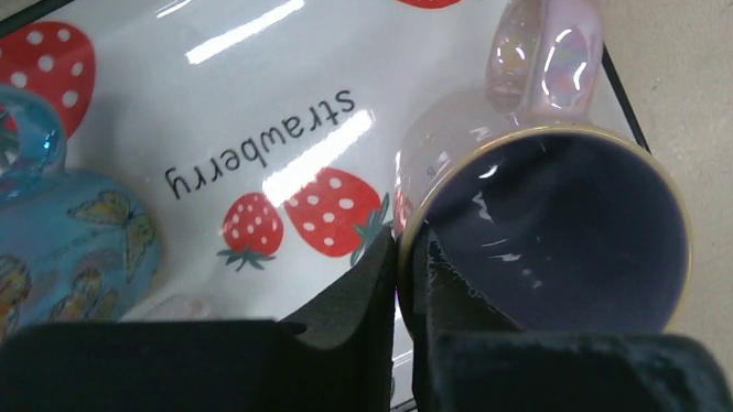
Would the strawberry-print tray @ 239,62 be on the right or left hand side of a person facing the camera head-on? right
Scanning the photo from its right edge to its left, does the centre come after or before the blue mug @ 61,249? before
